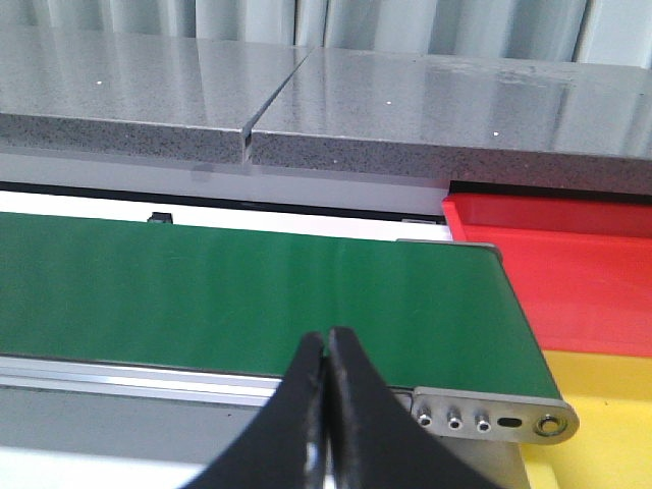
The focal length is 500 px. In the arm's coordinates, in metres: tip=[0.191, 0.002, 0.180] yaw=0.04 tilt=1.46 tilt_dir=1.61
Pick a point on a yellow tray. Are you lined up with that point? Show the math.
Yellow tray: at (607, 387)
Where the gripper would land if lowered vertically: below the picture
Offset right in the picture ≈ 0.192 m
Offset up in the picture ≈ 0.169 m
Picture right, in the arm's axes = (cos(yaw), sin(yaw)) = (cos(0.04), sin(0.04)) = (0.999, 0.040)
Picture up, in the arm's axes = (-sin(yaw), cos(yaw)) = (-0.040, 0.999)
Move = offset right × picture right + offset up × picture up = 0.192 × (0.999, 0.040) + 0.169 × (-0.040, 0.999) = (0.185, 0.177) m
Target = tip + move = (0.191, 0.002) + (0.185, 0.177) = (0.376, 0.179) m
Distance to move = √(0.185² + 0.177²) = 0.256 m
Lined up (within 0.02 m)? 0.256 ≥ 0.02, so no
